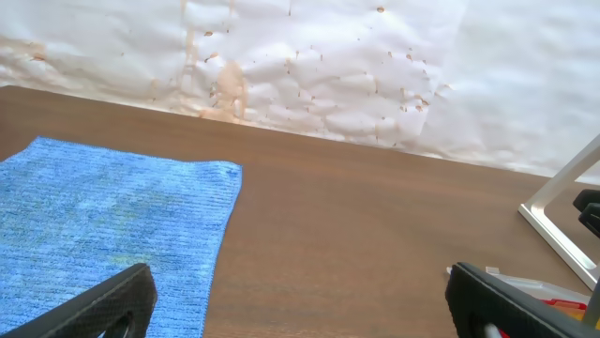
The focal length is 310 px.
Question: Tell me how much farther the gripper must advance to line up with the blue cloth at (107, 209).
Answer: 201 mm

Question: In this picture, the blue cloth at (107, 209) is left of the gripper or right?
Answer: left

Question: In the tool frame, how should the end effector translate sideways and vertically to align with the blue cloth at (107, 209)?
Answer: 224 mm to the left and 119 mm down

